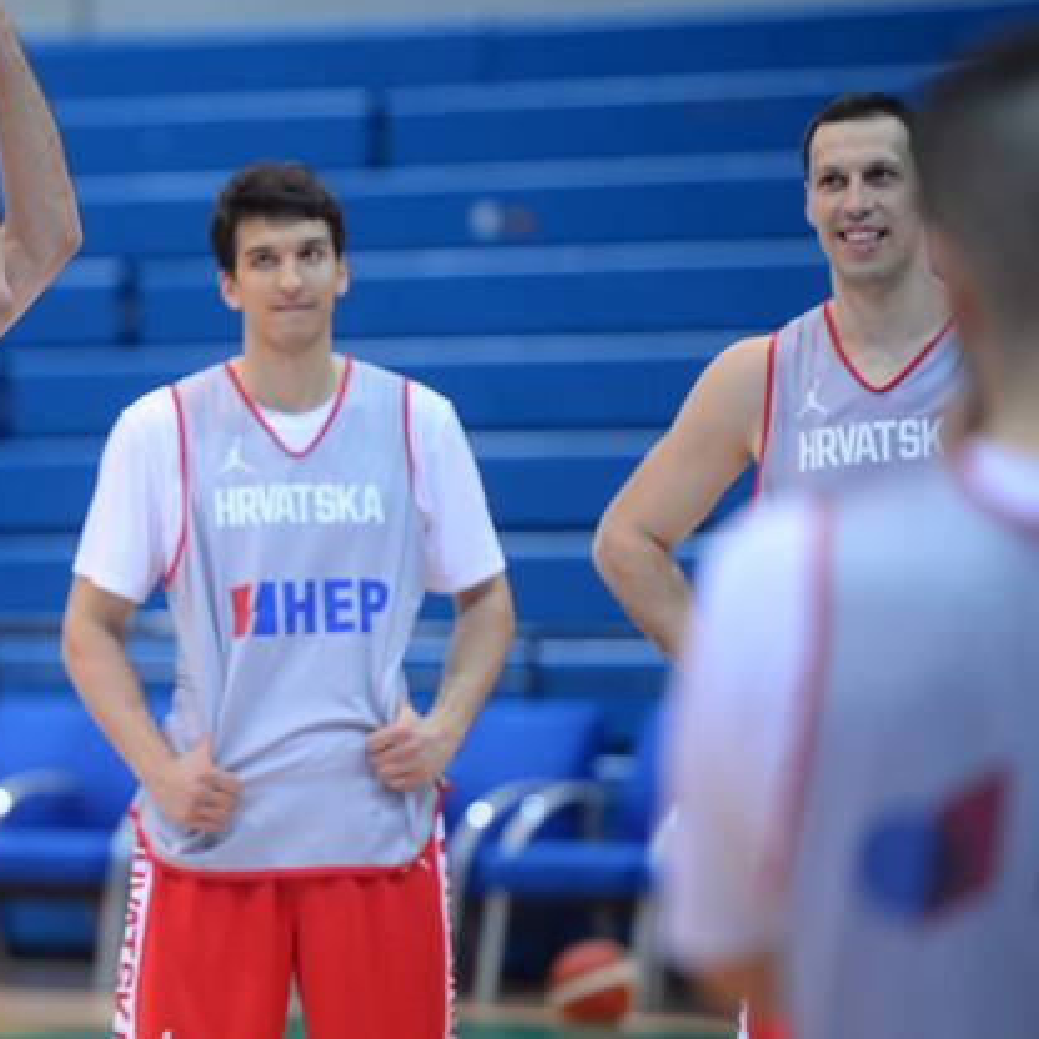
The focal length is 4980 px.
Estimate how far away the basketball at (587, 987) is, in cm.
1502.3
